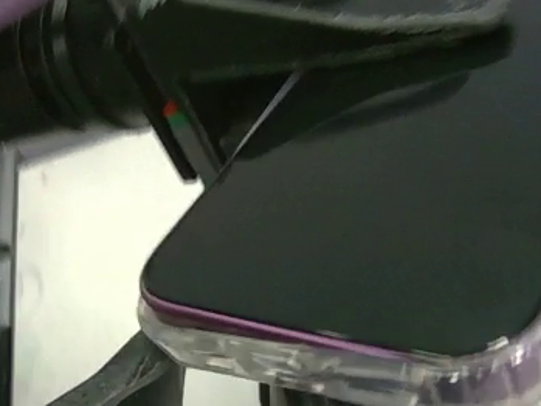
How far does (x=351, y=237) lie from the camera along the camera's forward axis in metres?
0.111

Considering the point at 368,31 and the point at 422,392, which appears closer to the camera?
the point at 422,392

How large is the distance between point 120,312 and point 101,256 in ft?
0.232

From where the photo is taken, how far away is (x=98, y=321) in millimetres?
524

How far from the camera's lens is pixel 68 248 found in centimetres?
59.5

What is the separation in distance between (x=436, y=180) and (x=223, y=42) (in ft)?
0.225

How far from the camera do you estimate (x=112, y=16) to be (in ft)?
0.568

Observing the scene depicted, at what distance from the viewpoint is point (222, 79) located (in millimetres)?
166

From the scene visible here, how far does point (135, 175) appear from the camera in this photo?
0.650 meters

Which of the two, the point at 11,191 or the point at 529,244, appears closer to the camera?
the point at 529,244

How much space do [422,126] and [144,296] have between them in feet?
0.195

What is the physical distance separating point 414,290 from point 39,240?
1.853ft

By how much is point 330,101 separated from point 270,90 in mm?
29

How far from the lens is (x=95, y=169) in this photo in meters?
0.672

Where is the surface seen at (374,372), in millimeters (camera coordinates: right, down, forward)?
(14, 23, 91)

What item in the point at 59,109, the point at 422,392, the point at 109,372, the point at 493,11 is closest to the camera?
the point at 422,392

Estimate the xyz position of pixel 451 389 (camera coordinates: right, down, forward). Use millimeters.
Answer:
(23, 24, 85)

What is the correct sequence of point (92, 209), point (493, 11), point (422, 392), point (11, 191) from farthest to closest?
1. point (11, 191)
2. point (92, 209)
3. point (493, 11)
4. point (422, 392)

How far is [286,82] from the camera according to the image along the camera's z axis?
0.164m

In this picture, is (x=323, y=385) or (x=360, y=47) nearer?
(x=323, y=385)

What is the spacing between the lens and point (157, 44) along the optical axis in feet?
0.546

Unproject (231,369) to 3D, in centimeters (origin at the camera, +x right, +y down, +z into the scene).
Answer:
(-0.6, 2.7, 10.7)
